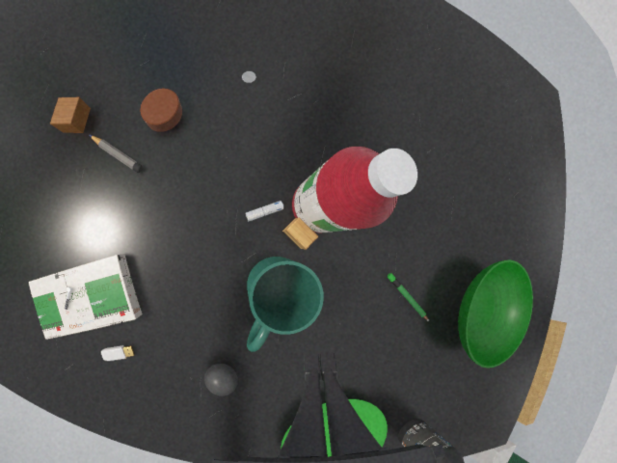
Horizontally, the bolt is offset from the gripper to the left.
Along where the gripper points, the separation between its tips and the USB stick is 11 cm.
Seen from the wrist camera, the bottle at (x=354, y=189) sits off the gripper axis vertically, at 7 cm up.
